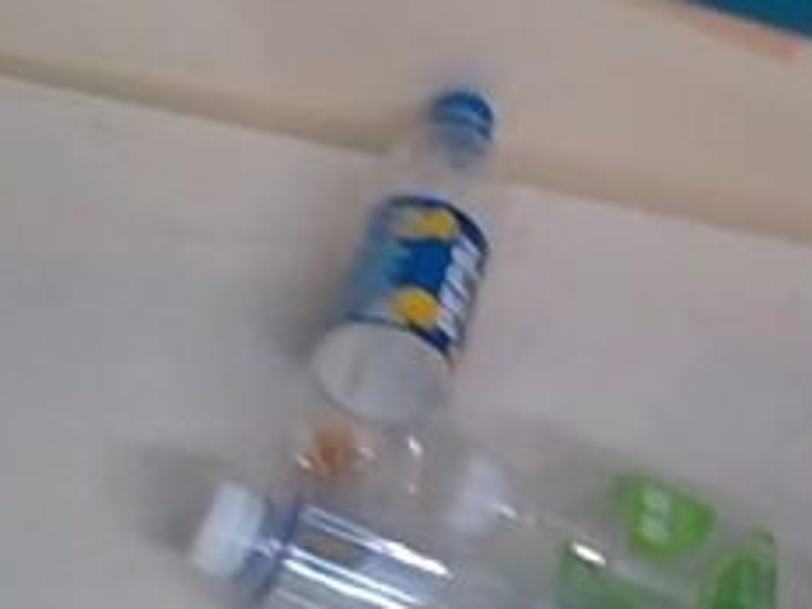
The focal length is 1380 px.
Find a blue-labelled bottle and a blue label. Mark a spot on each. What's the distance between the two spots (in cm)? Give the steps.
Blue-labelled bottle: pixel (393, 351), depth: about 52.4 cm
Blue label: pixel (425, 257), depth: about 55.8 cm
Gap across the image: about 3.9 cm
Depth gap = 55.8 - 52.4 = 3.4 cm
Straight-line distance = sqrt(gap across the image^2 + depth gap^2) = sqrt(3.9^2 + 3.4^2) = 5.2 cm
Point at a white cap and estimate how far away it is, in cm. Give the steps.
Location: (229, 530)
Edges: (208, 575), (248, 490)
Apparent span = sqrt((248 - 208)^2 + (575 - 490)^2) = 94 px
Real span: about 3.2 cm
Depth = focal length * real span / apparent span = 1380 * 3.2 / 94 = 47.0 cm
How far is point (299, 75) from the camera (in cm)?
62.8
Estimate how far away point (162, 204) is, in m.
0.58
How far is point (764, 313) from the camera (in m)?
0.75
